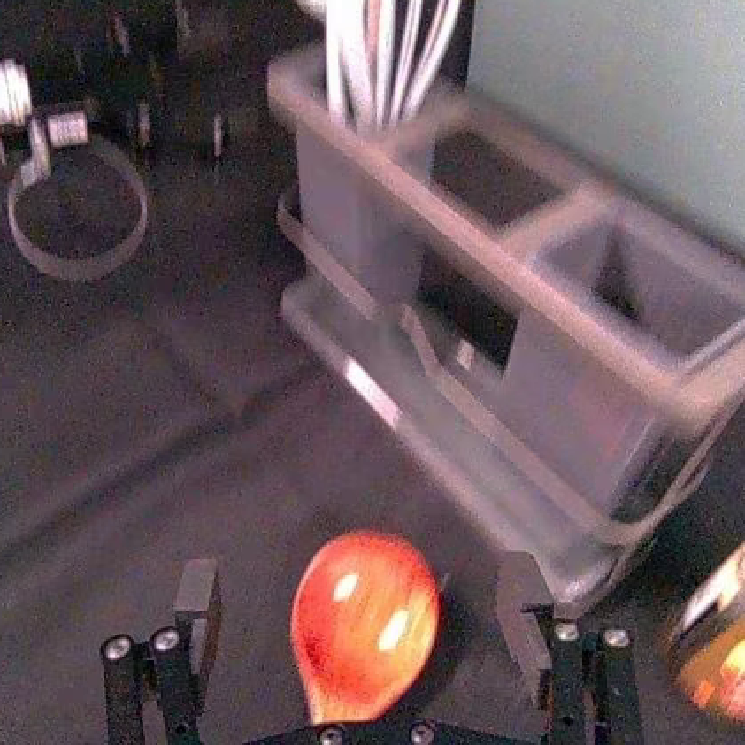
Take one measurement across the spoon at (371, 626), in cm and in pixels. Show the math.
Physical size ~ 6.3 cm
Edges: (291, 626), (441, 626)
Apparent size = 441 - 291 = 150 px
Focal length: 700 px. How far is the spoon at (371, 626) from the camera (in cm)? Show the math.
Distance = focal length * physical size / apparent size = 700 * 6.3 / 150 = 29.4 cm
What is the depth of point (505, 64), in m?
0.949
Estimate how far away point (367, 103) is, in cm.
30.9
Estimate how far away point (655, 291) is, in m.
0.250
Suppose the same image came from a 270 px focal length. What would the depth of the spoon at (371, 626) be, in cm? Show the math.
Distance = focal length * physical size / apparent size = 270 * 6.3 / 150 = 11.3 cm
